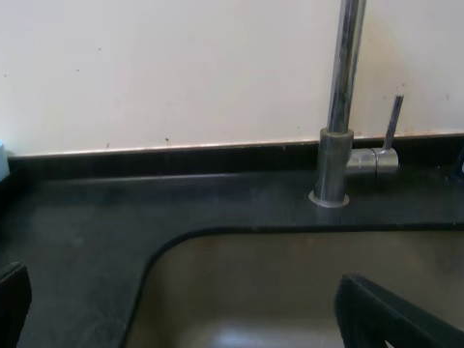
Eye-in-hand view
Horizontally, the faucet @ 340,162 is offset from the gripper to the right.
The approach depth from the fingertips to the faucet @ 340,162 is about 264mm.
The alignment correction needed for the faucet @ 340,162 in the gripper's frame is 176mm to the right and 87mm down.
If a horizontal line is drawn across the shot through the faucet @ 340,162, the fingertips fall below it.
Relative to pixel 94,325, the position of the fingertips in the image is higher.
